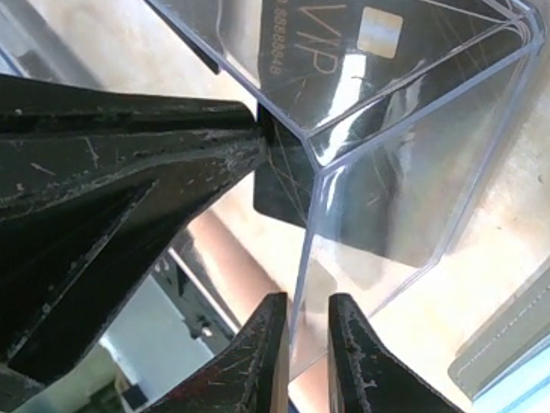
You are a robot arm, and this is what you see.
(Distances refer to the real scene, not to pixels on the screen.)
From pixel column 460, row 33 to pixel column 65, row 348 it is 11 cm.
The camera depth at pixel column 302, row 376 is 30 cm.
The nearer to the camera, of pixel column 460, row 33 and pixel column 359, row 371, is pixel column 359, row 371.
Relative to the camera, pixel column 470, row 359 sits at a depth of 21 cm.
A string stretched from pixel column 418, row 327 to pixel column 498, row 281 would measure 5 cm.
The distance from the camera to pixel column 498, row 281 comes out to 18 cm.
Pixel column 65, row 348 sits 15 cm from the camera.
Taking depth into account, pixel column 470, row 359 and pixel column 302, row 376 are 11 cm apart.
